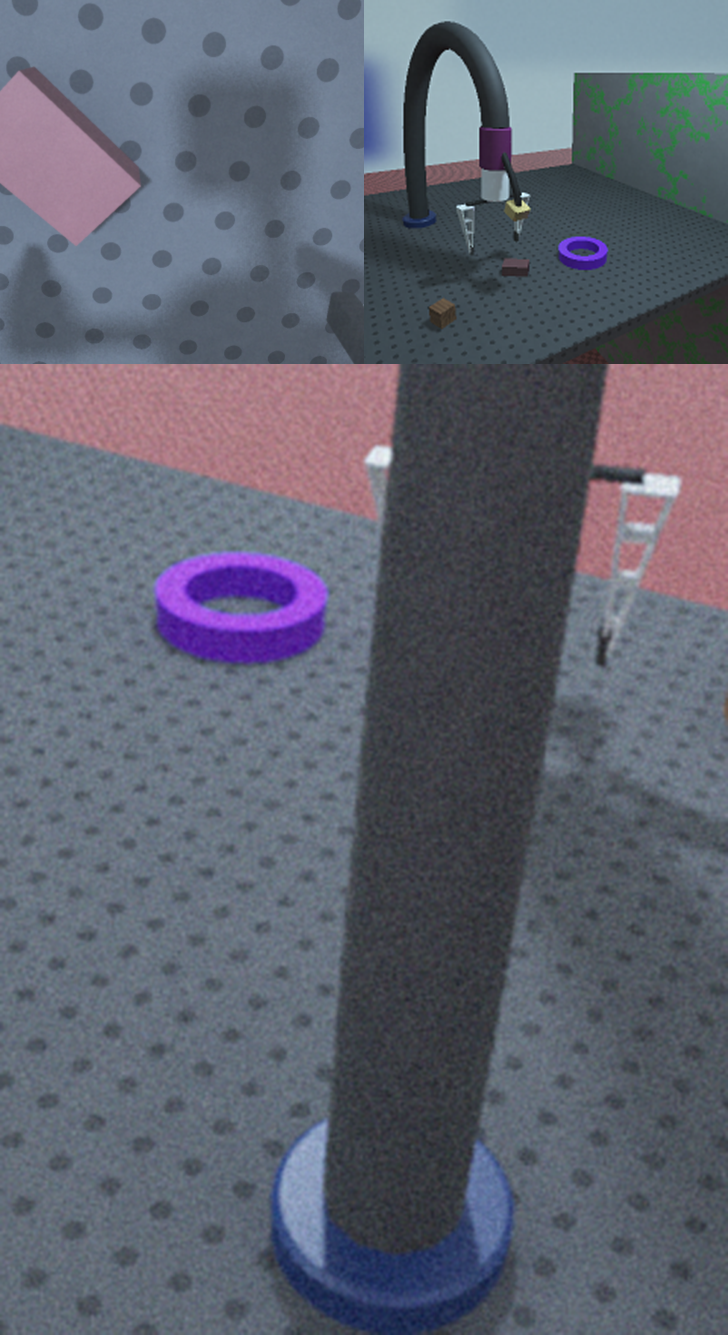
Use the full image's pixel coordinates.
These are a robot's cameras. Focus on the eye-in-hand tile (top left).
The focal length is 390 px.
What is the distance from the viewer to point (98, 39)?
14.1 centimetres

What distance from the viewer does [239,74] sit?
15.2 centimetres

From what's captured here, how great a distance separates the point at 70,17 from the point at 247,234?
11.3 cm

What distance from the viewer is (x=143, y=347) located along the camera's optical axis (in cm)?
19.0

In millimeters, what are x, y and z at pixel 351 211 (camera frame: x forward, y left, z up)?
(179, -74, -13)

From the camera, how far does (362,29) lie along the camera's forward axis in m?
0.153

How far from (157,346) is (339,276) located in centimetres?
9.3

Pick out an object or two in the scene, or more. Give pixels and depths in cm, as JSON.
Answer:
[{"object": "block", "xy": [50, 155], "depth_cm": 13.0}]

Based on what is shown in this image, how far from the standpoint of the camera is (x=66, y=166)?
0.433ft

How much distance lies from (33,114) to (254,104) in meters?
0.083

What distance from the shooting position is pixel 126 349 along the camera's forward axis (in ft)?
0.619

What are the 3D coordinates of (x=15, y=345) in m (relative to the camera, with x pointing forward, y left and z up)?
(0.180, 0.078, -0.077)

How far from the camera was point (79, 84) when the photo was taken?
0.475 feet

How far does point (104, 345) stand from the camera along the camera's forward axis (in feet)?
0.611
